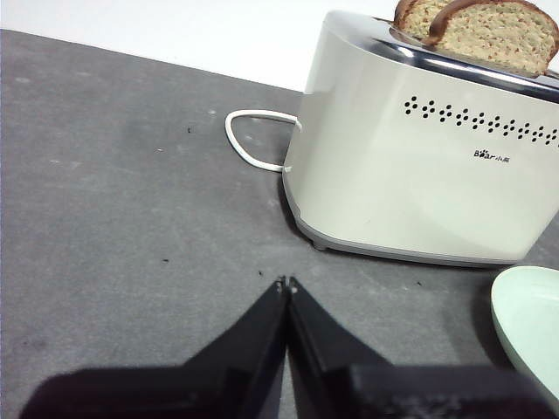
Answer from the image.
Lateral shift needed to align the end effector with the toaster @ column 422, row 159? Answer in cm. 10.4 cm right
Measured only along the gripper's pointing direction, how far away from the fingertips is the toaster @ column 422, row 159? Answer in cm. Approximately 18.2 cm
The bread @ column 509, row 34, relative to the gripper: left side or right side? Right
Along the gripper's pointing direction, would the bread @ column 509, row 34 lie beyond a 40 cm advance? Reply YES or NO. NO
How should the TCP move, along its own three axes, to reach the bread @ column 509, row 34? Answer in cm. 16.4 cm right, 9.0 cm up and 20.4 cm forward
